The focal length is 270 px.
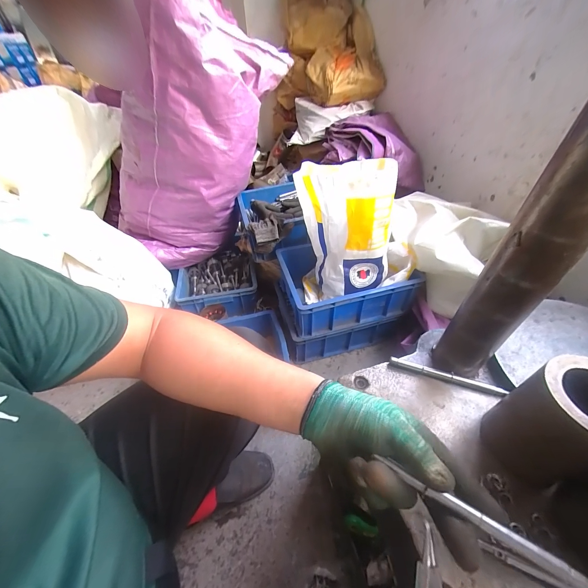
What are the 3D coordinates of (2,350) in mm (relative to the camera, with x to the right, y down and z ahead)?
(-214, 42, 196)

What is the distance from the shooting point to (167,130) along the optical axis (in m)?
0.743

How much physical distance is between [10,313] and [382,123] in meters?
1.276

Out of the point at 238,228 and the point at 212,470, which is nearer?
the point at 212,470

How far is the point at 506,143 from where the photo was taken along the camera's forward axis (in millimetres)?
785

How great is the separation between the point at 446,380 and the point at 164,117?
0.902m

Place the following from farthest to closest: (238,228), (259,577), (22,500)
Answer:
(238,228), (259,577), (22,500)

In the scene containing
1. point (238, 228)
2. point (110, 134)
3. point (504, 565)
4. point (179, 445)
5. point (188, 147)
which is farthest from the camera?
point (238, 228)

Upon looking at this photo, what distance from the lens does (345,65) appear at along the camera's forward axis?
109.2 cm

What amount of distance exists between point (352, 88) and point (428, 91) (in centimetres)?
28.4

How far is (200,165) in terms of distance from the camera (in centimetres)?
80.5

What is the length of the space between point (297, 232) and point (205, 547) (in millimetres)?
848

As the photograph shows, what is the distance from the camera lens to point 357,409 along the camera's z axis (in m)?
0.253

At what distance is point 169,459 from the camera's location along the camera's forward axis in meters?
0.381

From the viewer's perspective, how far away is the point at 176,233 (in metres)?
0.946

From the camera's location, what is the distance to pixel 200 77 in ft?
2.164

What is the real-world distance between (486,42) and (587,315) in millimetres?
839

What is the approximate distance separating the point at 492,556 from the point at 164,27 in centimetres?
108.9

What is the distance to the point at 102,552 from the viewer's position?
23.0 centimetres

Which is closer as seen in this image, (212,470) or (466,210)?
(212,470)

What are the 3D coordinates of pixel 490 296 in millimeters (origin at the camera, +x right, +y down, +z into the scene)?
(223, 3, 302)

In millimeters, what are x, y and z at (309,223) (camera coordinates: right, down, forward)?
(46, -203, 762)

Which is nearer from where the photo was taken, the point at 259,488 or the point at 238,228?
the point at 259,488
